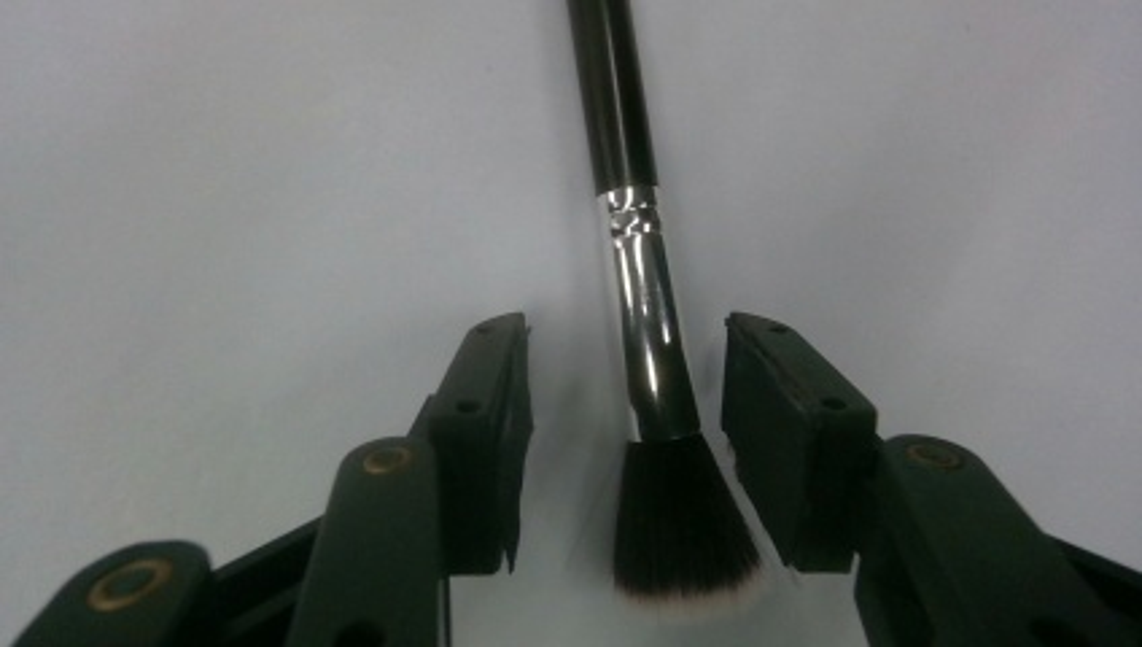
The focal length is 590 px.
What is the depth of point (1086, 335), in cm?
12.8
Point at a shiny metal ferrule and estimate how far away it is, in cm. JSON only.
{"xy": [661, 392], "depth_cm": 9.3}
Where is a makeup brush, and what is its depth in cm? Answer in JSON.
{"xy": [688, 559], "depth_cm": 8.6}
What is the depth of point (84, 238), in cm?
10.8
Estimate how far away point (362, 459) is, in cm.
6.6
